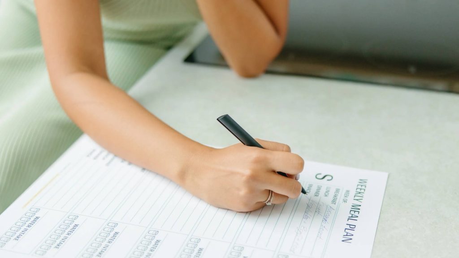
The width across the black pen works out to 1.1 centimetres.
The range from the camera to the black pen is 87.0 centimetres.
